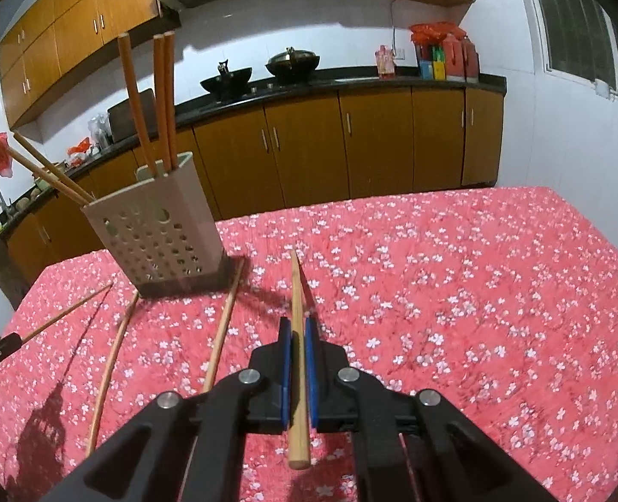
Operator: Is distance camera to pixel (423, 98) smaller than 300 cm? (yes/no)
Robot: yes
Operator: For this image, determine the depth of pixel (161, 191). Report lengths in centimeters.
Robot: about 20.1 cm
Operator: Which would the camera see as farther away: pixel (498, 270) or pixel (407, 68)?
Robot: pixel (407, 68)
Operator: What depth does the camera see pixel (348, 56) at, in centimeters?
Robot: about 146.2 cm
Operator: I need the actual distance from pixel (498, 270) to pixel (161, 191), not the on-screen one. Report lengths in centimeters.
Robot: about 35.6 cm
